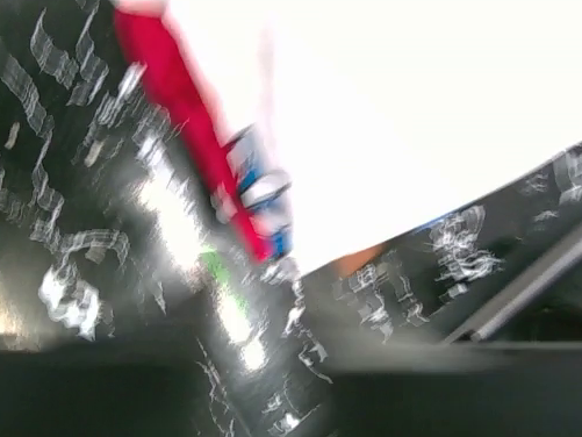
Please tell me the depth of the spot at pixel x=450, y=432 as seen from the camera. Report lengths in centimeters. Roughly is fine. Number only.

3

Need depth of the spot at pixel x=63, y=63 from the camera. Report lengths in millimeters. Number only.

278

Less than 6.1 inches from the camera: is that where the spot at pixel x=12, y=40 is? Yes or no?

No

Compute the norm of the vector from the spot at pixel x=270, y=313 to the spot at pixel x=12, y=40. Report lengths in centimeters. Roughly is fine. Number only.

25

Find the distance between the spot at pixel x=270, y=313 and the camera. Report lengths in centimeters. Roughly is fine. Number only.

35

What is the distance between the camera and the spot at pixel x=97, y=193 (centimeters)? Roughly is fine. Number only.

29

